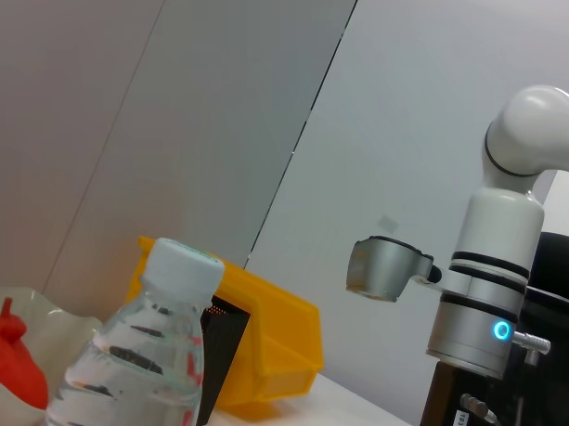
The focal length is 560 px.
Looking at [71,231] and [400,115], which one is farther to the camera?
[400,115]

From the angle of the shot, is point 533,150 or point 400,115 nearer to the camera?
point 533,150

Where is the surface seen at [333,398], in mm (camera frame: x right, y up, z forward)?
(67, -253, 772)

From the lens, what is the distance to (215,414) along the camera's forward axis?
554 millimetres

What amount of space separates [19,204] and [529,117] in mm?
468

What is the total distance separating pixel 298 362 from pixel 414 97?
0.488 meters

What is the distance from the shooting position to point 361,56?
0.957 meters

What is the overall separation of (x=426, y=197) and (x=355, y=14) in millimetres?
336

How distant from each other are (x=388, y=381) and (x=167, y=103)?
541 mm

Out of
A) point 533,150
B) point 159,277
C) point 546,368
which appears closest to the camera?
point 159,277

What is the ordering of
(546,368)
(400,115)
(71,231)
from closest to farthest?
(71,231), (400,115), (546,368)

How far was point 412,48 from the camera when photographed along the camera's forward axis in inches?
36.69

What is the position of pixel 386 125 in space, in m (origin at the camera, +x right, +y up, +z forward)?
(0.167, 0.143, 0.931)

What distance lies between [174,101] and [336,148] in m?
0.352

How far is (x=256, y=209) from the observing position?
0.940 meters

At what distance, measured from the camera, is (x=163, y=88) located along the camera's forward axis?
2.153ft

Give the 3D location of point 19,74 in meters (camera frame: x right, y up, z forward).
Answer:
(-0.234, 0.122, 0.501)

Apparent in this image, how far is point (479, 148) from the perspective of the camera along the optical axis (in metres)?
0.882

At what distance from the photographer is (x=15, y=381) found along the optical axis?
0.342 meters

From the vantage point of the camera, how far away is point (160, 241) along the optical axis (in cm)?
22.9

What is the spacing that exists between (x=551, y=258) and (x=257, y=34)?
137.5 centimetres

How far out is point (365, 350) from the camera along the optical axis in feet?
2.963

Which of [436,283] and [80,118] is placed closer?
[436,283]
